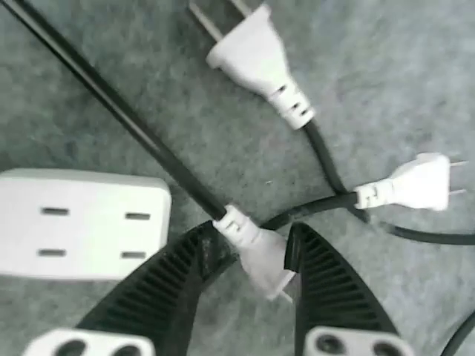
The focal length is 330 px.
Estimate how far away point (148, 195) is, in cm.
11.5
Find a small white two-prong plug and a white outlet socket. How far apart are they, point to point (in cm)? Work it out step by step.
Small white two-prong plug: at (257, 256), depth ≈ 12.3 cm
White outlet socket: at (78, 223), depth ≈ 11.0 cm
Gap in the image plane ≈ 6.1 cm
Depth gap = 12.3 - 11.0 = 1.3 cm
Total distance = sqrt(gap in the image plane^2 + depth gap^2) = sqrt(6.1^2 + 1.3^2) = 6.2 cm
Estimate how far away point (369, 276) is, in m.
0.154
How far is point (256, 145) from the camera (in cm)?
12.5
